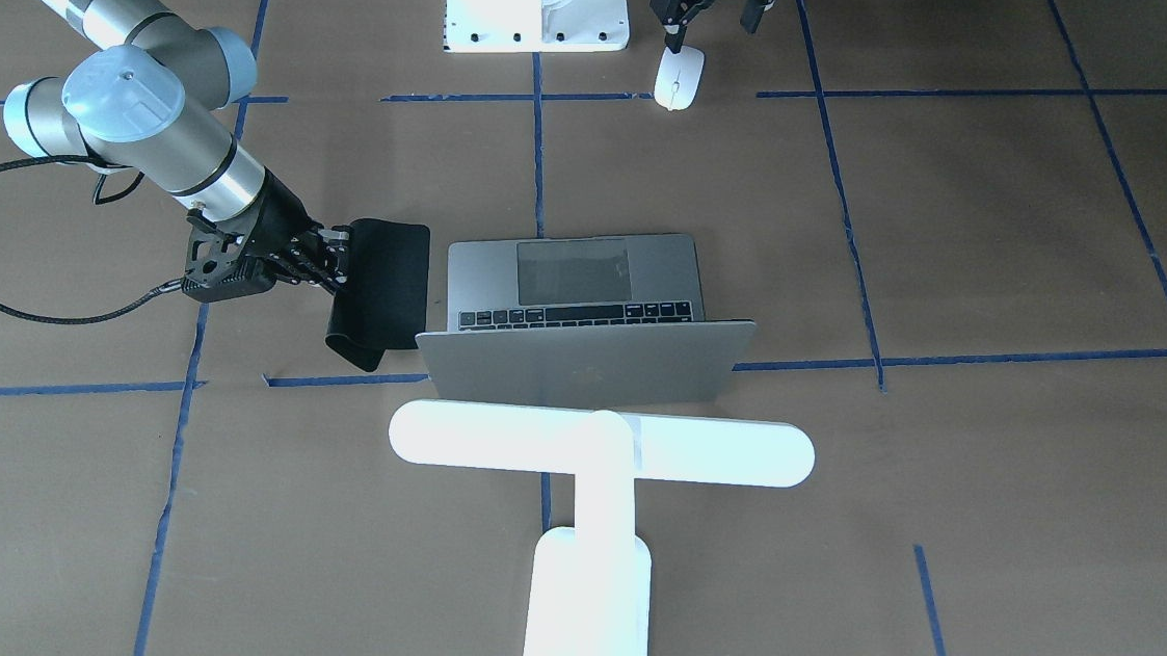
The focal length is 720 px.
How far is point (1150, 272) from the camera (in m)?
0.926
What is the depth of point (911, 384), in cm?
84.8
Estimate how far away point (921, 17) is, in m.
1.087
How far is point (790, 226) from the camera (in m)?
0.928
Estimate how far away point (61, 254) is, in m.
0.875
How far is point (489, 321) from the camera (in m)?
0.847
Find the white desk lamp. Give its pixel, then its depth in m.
(590, 585), 0.421 m
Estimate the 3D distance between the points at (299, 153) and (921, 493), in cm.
86.3
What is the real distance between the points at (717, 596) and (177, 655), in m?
0.541
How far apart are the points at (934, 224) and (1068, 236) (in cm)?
17.7
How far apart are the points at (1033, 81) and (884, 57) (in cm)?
22.1
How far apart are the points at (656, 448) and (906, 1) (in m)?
0.950
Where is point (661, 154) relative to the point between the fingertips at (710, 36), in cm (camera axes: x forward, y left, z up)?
22.8, 2.8, -7.8
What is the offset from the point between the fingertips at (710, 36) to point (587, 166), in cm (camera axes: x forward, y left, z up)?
21.8, 12.7, -9.7
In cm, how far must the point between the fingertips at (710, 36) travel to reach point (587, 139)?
27.2
